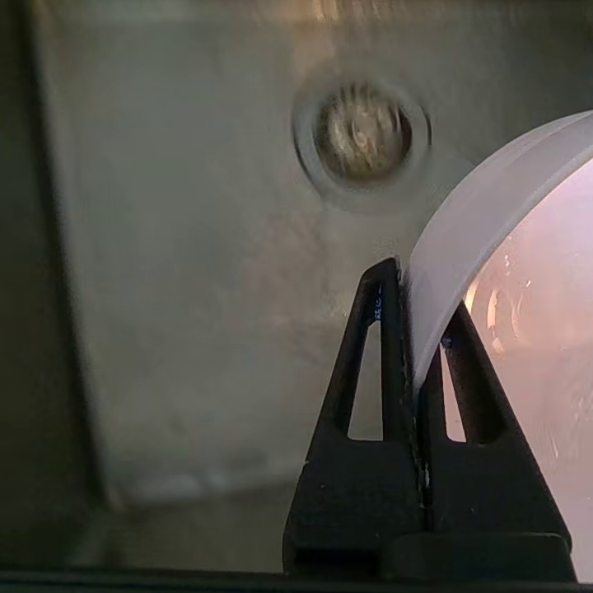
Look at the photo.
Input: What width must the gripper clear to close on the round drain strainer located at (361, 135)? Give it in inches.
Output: 4.5 inches
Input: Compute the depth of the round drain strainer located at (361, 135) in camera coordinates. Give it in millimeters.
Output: 434 millimeters
